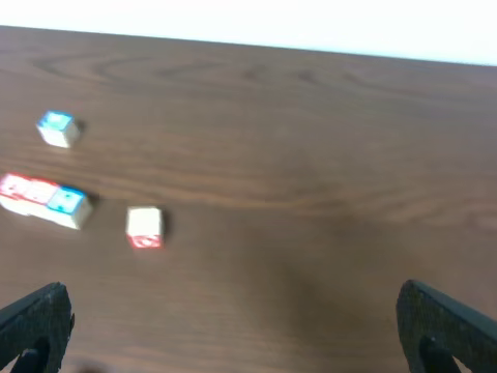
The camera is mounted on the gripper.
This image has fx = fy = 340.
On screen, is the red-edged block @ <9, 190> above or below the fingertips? Above.
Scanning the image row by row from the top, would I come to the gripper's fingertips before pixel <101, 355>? Yes.
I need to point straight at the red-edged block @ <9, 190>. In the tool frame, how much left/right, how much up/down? 23.3 cm left / 8.0 cm down.
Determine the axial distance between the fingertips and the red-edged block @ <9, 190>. Approx. 24.5 cm.
